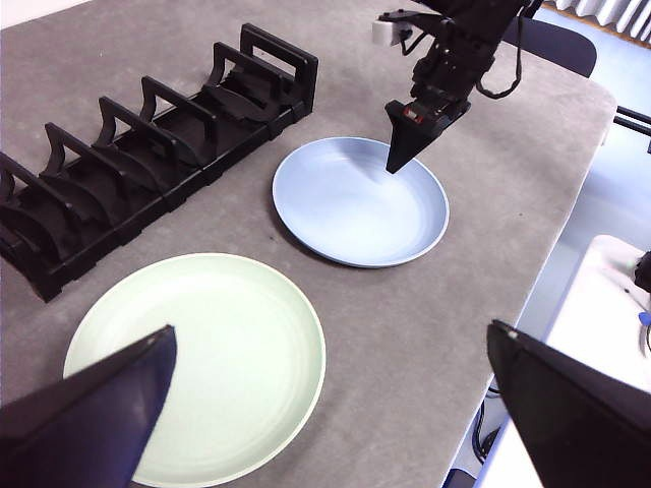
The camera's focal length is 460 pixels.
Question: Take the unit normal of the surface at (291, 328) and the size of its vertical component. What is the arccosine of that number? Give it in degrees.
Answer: 29°

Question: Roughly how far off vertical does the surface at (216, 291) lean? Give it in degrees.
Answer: 73°

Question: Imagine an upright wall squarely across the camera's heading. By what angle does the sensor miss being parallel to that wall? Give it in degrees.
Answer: 50°

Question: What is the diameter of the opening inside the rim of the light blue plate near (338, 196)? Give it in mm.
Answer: 190mm

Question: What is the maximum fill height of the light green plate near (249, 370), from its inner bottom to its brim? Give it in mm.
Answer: 22mm

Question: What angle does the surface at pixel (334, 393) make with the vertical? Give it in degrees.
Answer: 90°

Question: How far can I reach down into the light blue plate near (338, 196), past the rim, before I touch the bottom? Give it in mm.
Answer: 17mm

